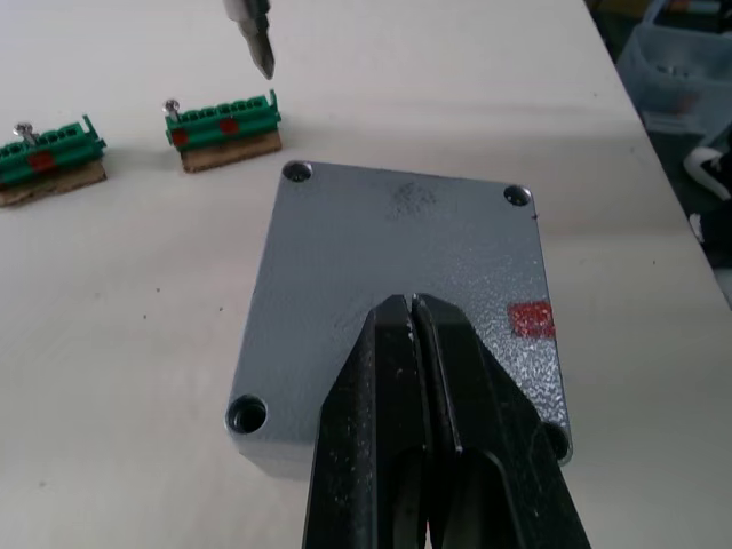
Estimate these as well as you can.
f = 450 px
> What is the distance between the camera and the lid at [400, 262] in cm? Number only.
11.1
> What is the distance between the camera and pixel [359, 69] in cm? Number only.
23.8
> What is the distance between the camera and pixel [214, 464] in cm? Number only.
13.8
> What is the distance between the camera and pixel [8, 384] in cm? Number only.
14.4
